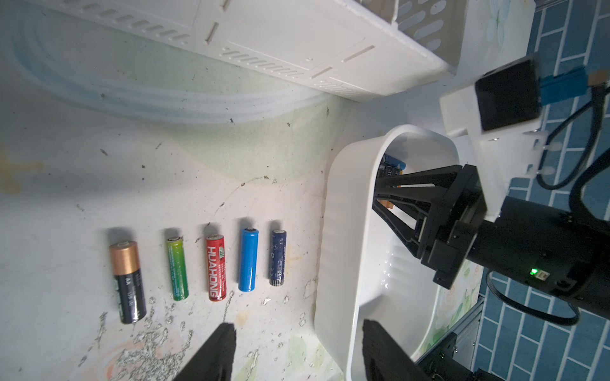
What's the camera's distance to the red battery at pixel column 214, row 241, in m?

Approximately 0.16 metres.

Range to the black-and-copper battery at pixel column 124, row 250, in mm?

The depth is 129 millimetres.

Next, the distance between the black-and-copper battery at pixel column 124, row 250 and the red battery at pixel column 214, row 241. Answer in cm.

About 5 centimetres.

